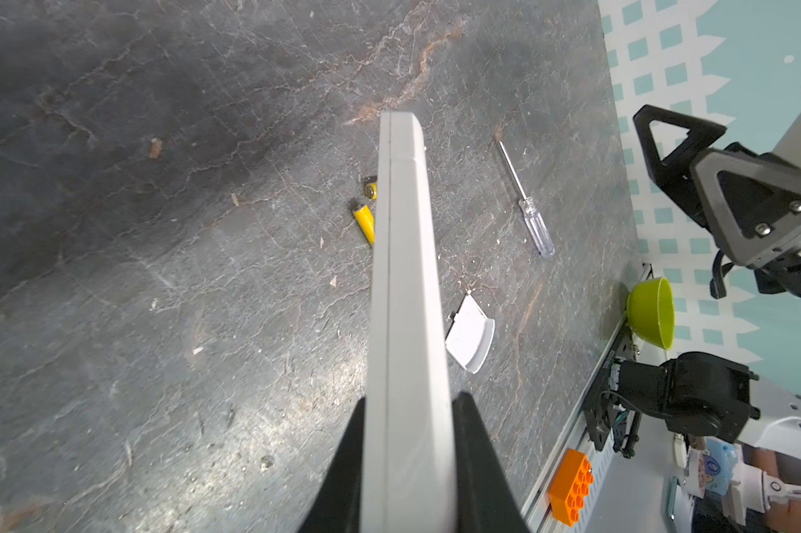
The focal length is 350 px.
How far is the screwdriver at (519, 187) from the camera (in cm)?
38.7
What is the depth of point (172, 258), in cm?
16.1
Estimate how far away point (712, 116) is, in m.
0.596
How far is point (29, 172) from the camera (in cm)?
13.2
